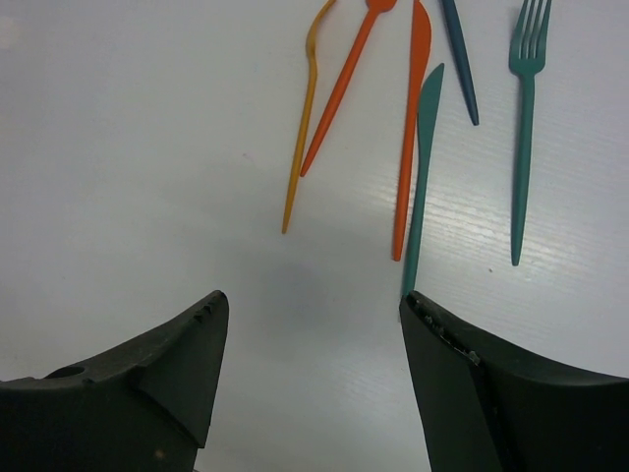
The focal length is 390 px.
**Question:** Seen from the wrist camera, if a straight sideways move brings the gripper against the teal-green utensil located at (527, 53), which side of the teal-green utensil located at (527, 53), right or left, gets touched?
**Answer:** Left.

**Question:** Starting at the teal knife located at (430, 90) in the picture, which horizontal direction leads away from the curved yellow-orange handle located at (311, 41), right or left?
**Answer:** Right.

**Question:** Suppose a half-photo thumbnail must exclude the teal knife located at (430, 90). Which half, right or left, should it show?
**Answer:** Left.

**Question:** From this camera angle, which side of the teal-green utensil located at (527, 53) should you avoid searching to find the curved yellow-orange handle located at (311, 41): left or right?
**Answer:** Right.

